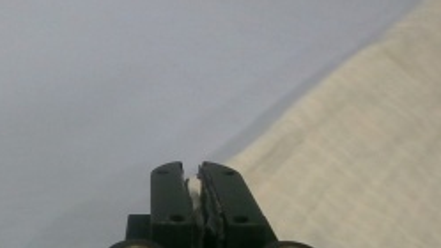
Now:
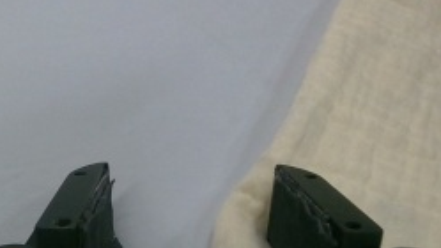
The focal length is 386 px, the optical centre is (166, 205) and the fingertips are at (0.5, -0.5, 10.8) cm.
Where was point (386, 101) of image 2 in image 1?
[357, 151]
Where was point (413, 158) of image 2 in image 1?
[363, 206]
